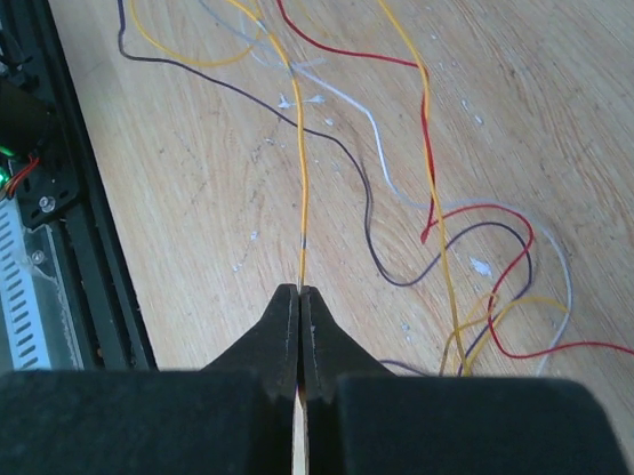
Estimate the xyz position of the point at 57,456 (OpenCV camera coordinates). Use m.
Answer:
(-0.017, 0.015, 0.030)

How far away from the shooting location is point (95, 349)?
0.366 m

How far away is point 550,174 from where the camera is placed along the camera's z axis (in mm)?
291

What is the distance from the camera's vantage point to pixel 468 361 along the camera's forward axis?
27.7 centimetres

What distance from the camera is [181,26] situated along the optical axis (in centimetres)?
43.2

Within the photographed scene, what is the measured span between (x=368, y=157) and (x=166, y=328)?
0.205 metres

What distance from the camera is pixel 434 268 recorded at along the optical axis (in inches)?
11.75

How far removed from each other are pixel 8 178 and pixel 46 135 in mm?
57

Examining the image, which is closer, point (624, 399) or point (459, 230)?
point (624, 399)

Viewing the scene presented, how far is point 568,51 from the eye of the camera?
1.010 feet

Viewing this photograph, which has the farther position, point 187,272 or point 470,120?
point 187,272

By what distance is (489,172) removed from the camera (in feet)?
0.995

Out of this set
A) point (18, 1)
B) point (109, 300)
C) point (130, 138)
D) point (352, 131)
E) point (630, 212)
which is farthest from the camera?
point (18, 1)

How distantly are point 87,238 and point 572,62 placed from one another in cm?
40.9

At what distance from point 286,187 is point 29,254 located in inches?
10.17

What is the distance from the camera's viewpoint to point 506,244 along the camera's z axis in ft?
0.946

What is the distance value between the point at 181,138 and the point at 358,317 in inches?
8.83

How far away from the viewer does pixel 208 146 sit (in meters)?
0.384

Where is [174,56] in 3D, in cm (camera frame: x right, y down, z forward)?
(-13.6, -17.2, 42.5)

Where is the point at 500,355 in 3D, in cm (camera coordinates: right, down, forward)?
(11.2, 7.2, 27.3)

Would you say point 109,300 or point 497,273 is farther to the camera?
point 109,300

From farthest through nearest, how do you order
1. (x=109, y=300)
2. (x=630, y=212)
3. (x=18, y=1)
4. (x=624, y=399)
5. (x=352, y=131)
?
(x=18, y=1), (x=109, y=300), (x=352, y=131), (x=630, y=212), (x=624, y=399)

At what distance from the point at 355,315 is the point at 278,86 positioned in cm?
20.2
